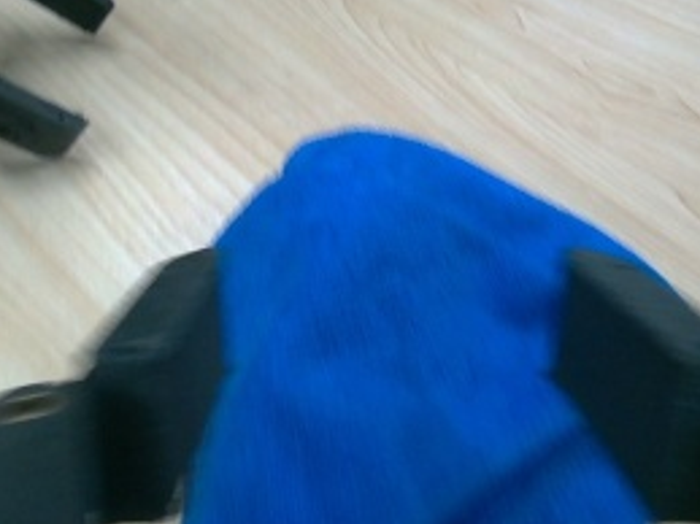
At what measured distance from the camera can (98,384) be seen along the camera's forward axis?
0.066 metres

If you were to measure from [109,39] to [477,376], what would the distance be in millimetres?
253

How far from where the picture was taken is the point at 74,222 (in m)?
0.224

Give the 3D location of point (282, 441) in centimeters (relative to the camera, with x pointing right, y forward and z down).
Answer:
(-1.9, 16.3, 5.0)

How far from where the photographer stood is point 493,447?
162mm

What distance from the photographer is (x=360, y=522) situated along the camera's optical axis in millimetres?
150

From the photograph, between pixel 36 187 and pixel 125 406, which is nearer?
pixel 125 406

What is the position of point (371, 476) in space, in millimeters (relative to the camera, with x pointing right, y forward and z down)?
(6, 157, 57)

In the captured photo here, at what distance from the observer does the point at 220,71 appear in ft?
0.927

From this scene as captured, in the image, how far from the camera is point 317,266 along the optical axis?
0.195 meters

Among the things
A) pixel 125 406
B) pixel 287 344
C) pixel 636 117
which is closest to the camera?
pixel 125 406

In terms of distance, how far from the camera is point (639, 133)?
256 mm

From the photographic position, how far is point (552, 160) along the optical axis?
245mm

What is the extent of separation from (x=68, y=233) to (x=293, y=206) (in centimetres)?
8.7

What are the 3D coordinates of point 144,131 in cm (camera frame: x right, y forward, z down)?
(-9.1, 25.6, -5.8)

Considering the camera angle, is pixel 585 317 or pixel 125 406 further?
pixel 585 317

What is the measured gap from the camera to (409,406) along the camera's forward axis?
0.169 m

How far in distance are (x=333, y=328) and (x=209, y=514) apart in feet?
0.208

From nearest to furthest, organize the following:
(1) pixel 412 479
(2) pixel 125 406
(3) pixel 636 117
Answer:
1. (2) pixel 125 406
2. (1) pixel 412 479
3. (3) pixel 636 117

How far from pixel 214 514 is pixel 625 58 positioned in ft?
0.907

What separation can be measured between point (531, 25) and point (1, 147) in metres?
0.263

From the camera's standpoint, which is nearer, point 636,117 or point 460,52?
point 636,117

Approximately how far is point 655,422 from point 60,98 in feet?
0.916
